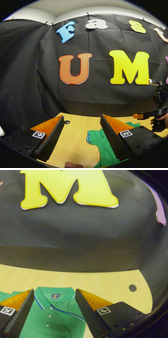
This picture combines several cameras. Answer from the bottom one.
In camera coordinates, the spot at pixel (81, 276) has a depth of 42.7 centimeters.
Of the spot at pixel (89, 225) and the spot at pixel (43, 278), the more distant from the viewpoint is the spot at pixel (43, 278).
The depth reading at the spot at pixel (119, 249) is 34.2 centimeters.
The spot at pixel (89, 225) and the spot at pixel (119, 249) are 17.4 centimeters apart.
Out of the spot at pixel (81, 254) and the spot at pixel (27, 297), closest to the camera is the spot at pixel (27, 297).
